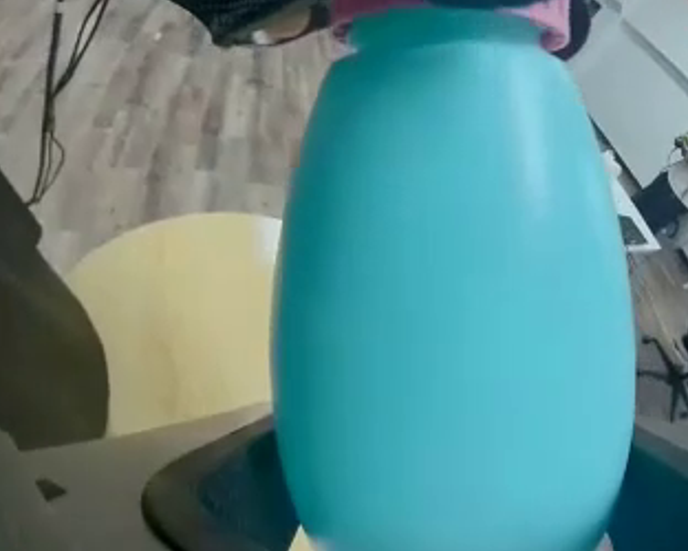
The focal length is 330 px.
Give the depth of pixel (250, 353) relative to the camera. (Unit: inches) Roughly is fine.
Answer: 20 in or so.
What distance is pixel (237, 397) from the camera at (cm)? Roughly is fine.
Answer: 47 cm.
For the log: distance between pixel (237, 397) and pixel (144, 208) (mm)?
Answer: Just about 1314 mm.
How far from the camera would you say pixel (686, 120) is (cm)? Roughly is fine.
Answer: Its depth is about 270 cm.
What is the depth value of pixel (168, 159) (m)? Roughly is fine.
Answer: About 1.60 m.
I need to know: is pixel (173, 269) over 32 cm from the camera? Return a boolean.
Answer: true
